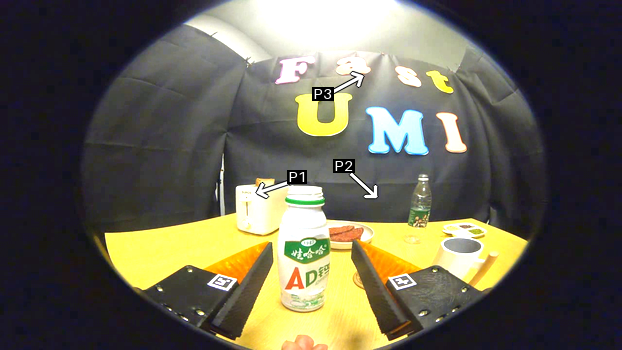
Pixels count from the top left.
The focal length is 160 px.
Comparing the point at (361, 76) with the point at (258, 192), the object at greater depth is the point at (361, 76).
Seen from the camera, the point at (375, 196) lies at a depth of seven hundred forty-two millimetres.
